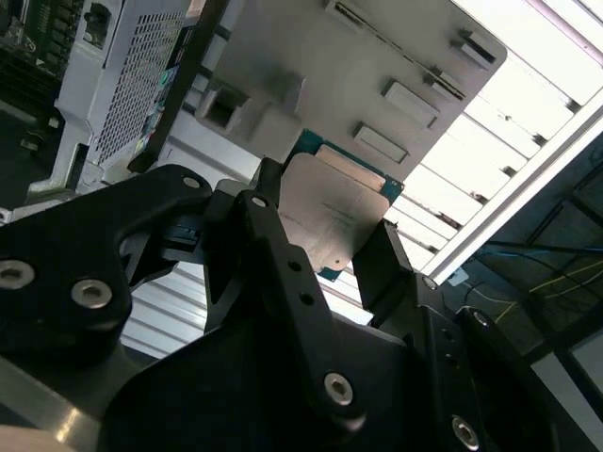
What depth would a depth sensor at the camera report for the cpu seen at (334,212)?
About 0.143 m
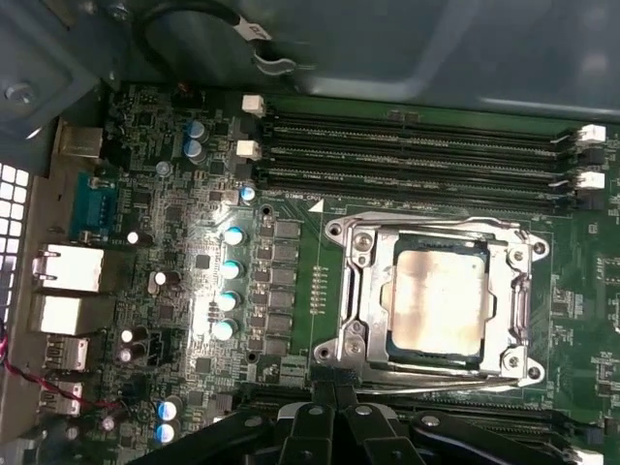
What depth would a depth sensor at the camera report for pixel (114,363)?
About 0.170 m
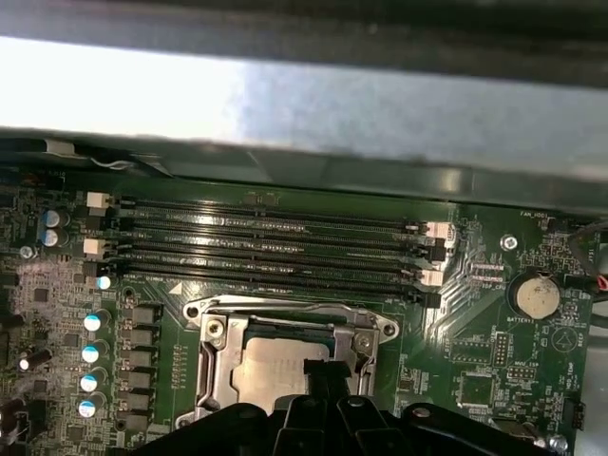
What depth would a depth sensor at the camera report for the round coin battery seen at (535,295)?
About 0.173 m
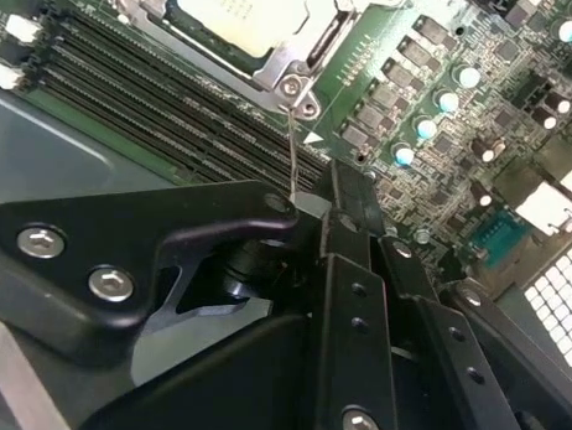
What depth would a depth sensor at the camera report for pixel (395,70)?
About 0.196 m
